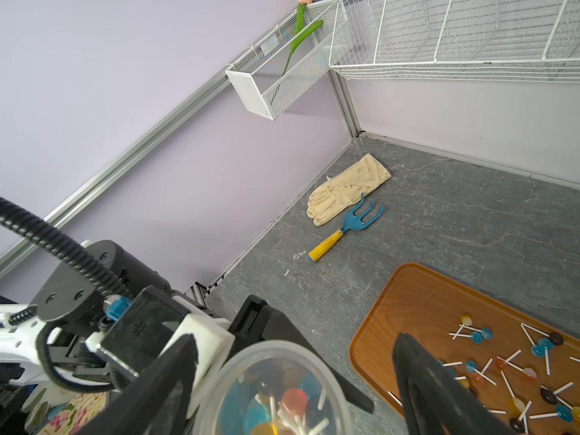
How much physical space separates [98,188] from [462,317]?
29.07 inches

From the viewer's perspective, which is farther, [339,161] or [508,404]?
[339,161]

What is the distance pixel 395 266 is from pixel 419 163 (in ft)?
0.938

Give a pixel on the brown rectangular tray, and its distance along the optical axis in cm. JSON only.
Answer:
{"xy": [402, 301], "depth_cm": 46.2}

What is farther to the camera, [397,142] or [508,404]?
[397,142]

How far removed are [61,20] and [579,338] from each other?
94.1 cm

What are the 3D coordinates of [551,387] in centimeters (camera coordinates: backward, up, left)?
(-31.8, -20.7, -34.1)

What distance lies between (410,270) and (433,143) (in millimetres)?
351

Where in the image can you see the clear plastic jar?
(275, 387)

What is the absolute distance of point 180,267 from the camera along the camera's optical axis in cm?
70.3

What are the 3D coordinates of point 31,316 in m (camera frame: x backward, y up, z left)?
(-0.264, -0.098, 0.274)

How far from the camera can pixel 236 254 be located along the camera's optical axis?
78.6 cm

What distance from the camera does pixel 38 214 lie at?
0.507m

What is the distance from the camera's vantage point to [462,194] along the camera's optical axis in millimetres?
530

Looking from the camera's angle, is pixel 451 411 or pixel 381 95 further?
pixel 381 95

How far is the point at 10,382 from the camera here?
337 millimetres

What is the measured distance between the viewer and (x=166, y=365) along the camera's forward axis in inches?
3.12

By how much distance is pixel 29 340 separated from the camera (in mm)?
257

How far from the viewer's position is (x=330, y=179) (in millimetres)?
752
